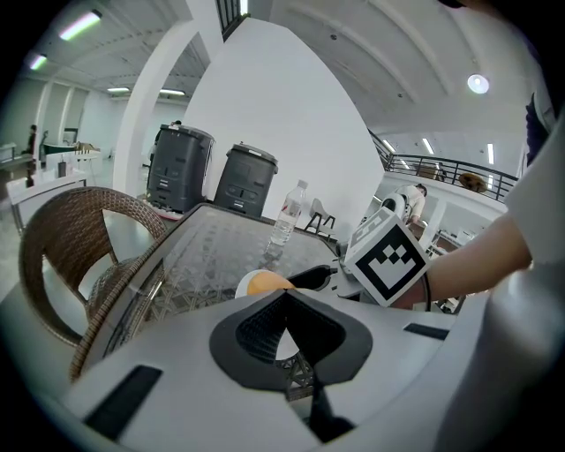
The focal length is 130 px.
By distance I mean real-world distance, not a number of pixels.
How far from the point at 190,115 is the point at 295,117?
5.229 feet

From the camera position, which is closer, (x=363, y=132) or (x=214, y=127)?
(x=214, y=127)

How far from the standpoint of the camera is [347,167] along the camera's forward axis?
221.5 centimetres

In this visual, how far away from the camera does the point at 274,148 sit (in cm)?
186.9

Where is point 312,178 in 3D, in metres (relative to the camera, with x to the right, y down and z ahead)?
(0.504, -0.797, 2.179)

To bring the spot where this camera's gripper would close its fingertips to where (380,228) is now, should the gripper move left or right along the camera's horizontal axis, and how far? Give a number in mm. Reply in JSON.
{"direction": "right", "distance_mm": 77}

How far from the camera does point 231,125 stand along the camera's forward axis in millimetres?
1603

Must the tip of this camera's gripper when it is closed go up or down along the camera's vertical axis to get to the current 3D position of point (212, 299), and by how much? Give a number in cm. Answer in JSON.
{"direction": "down", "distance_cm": 6.8}

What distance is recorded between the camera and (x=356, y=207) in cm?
259.8

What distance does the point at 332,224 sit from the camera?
7.581 ft

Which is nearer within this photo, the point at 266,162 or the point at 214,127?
the point at 266,162

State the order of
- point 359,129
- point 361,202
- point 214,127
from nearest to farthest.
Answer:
1. point 214,127
2. point 359,129
3. point 361,202

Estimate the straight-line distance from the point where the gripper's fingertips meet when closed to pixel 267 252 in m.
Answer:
0.287

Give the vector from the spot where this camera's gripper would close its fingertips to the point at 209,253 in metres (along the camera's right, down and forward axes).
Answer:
(-0.174, 0.011, 0.165)

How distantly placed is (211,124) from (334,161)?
6.763ft

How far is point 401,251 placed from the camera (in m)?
0.092

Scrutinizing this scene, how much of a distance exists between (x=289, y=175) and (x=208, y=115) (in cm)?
155.1

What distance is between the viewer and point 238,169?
1261mm

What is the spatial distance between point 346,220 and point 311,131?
1852 mm

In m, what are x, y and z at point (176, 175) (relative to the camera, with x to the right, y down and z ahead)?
(-1.097, -0.514, 1.101)

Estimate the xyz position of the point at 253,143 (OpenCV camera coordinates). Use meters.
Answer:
(-0.440, -1.219, 1.776)

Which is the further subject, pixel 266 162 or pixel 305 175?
pixel 305 175

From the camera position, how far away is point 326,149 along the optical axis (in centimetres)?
201.5

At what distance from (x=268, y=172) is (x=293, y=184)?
0.869 m

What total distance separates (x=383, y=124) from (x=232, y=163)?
729.9 centimetres

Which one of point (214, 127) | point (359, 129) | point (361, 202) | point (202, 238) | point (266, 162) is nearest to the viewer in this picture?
point (202, 238)

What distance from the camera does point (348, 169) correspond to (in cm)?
224.0
